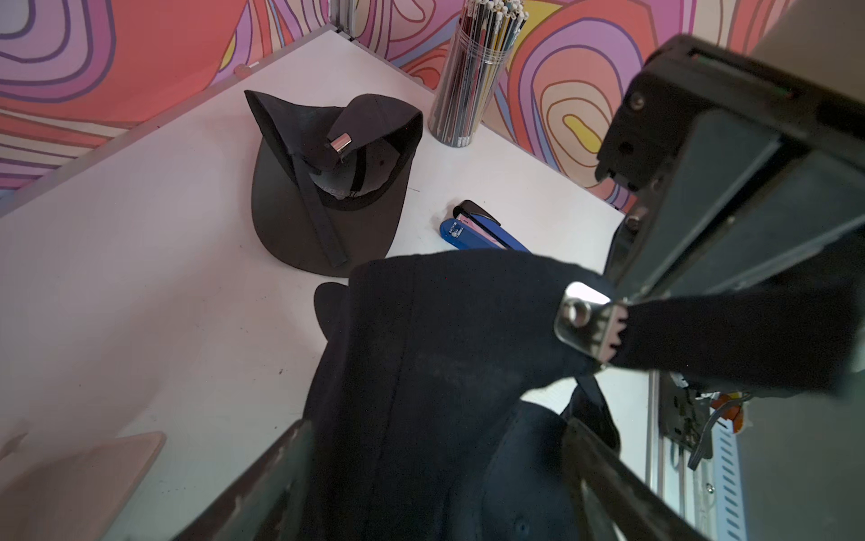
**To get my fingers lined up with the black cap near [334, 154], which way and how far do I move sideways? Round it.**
left: 4 inches

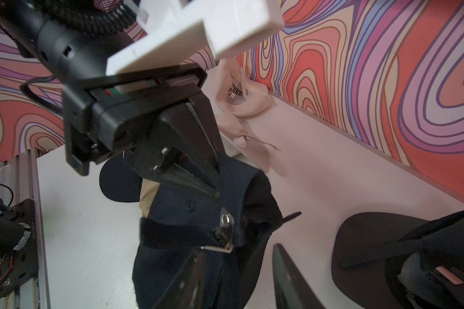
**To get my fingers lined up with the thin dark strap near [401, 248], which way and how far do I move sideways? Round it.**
right: 11 inches

